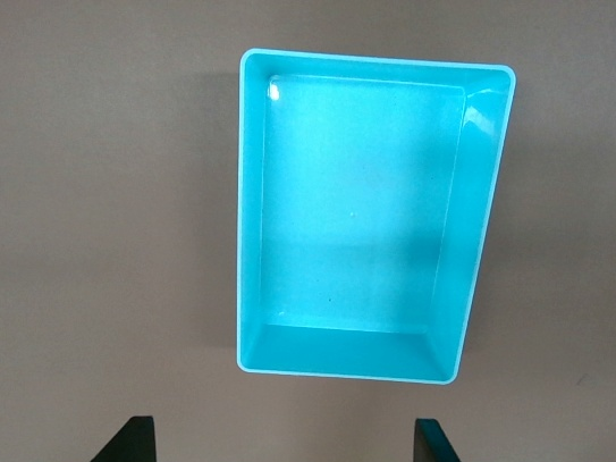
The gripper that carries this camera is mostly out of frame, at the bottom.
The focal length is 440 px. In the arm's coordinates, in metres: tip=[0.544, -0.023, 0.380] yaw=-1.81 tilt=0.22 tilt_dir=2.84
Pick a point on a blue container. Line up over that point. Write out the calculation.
Blue container: pixel (370, 158)
Spot straight below the gripper: (307, 232)
Offset right in the image ≈ 0.074 m
Offset up in the image ≈ 0.086 m
Image right, in the arm's axes = (cos(yaw), sin(yaw)) = (cos(-1.81), sin(-1.81)) = (-0.237, -0.972)
Image up, in the arm's axes = (-sin(yaw), cos(yaw)) = (0.972, -0.237)
Move = offset right · image right + offset up · image up = 0.074 · (-0.237, -0.972) + 0.086 · (0.972, -0.237) = (0.066, -0.092) m
New position = tip + move = (0.544, -0.023) + (0.066, -0.092) = (0.610, -0.115) m
Length of the move = √(0.066² + (-0.092)²) = 0.113 m
Already lined up (within 0.02 m)? 0.113 ≥ 0.02, so no
